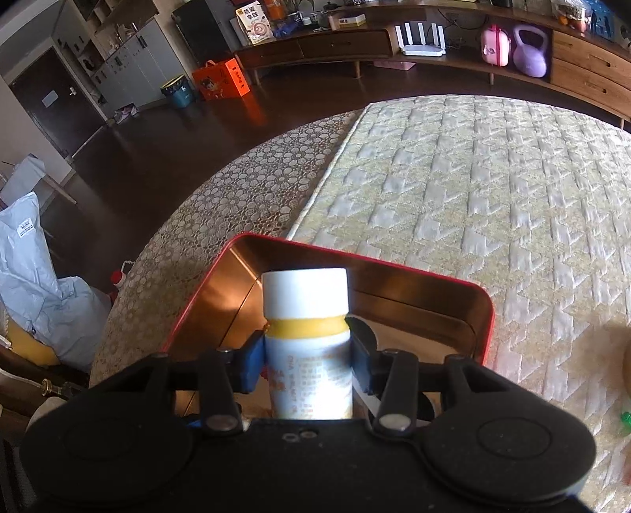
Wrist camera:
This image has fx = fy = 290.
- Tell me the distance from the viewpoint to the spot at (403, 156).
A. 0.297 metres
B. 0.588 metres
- A
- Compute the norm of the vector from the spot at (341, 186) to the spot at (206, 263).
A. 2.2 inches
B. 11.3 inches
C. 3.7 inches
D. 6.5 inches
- D
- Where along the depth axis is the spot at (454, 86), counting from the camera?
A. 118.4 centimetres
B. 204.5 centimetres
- A
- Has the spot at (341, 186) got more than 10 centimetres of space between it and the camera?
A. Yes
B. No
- A
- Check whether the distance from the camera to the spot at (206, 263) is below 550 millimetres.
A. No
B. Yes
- B
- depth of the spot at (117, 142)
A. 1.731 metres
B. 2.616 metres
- B
